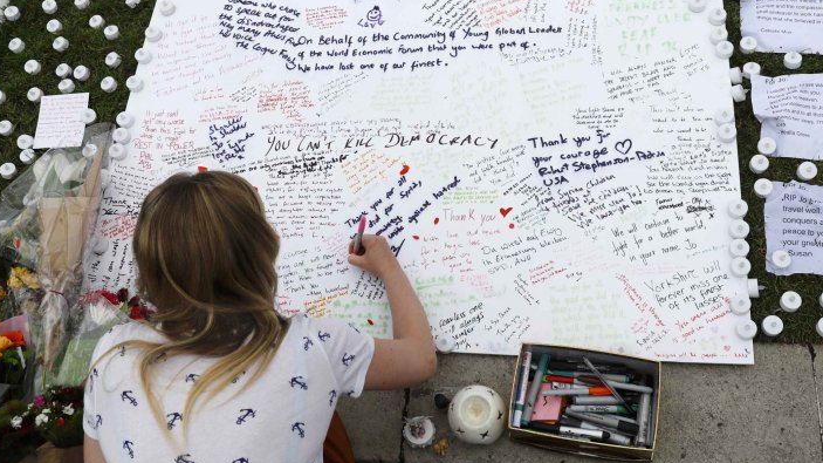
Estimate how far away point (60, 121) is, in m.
3.699
